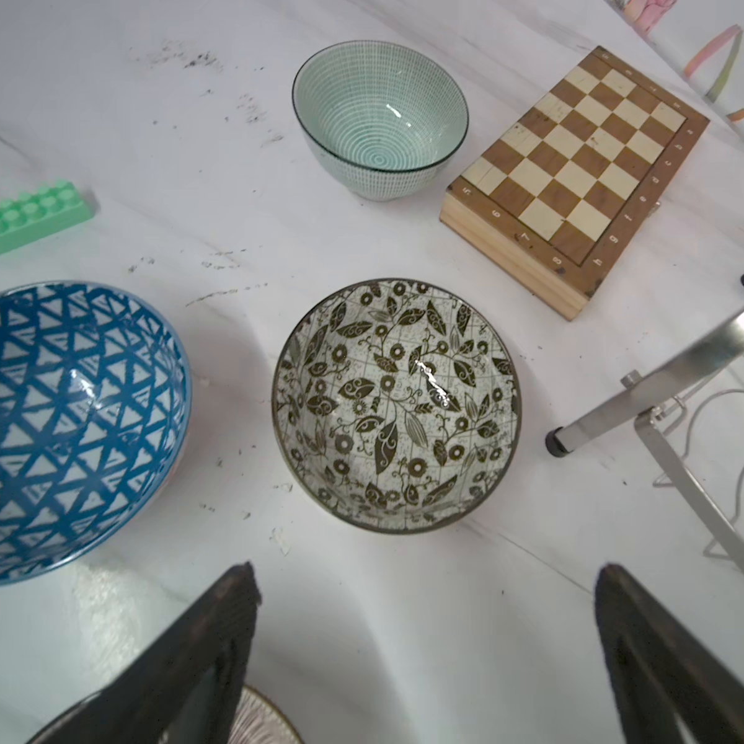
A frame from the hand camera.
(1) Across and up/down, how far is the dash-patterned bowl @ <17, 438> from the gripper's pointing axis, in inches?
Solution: left 7.6 / down 1.5
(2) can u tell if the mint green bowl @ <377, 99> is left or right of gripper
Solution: left
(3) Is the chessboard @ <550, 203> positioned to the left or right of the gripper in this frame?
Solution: right
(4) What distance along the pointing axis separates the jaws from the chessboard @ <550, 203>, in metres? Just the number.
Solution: 0.247
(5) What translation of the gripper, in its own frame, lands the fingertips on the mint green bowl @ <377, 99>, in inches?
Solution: left 1.1 / up 4.2 / forward 11.6
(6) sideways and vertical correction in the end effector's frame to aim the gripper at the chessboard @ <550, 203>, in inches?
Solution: right 3.8 / up 1.7
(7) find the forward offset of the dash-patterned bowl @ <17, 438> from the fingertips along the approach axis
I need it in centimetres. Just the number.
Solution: 10.2
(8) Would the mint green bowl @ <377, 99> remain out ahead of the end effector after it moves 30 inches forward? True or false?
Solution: false
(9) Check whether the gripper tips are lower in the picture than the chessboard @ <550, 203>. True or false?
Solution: true
